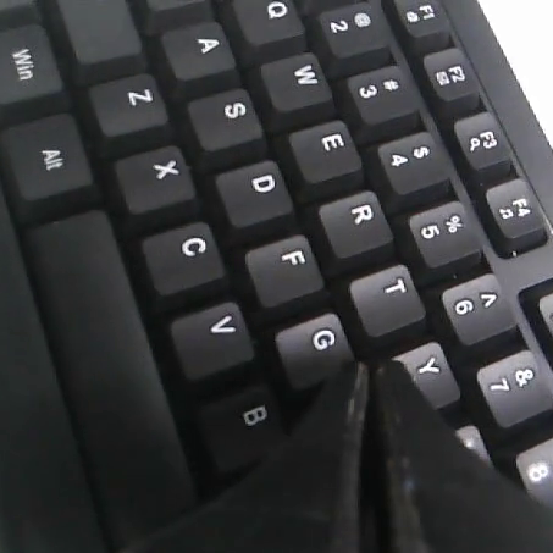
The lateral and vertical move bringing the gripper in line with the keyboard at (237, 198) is 2.9 cm left and 4.1 cm up.
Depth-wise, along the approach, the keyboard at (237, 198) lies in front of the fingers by 3.0 cm.
